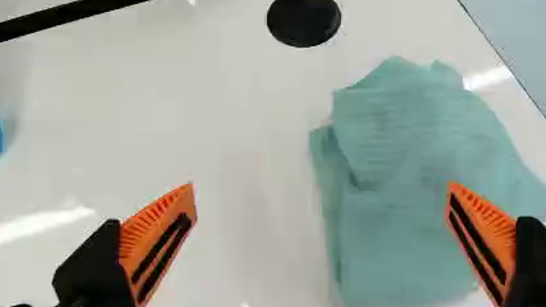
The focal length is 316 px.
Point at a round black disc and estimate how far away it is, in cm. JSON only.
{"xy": [304, 18], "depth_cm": 38.2}
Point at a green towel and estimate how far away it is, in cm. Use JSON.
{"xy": [416, 176], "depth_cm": 24.5}
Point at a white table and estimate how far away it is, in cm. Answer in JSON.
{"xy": [187, 125], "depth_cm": 32.3}
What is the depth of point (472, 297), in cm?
25.8
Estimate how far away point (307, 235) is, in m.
0.28
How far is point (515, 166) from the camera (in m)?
0.26
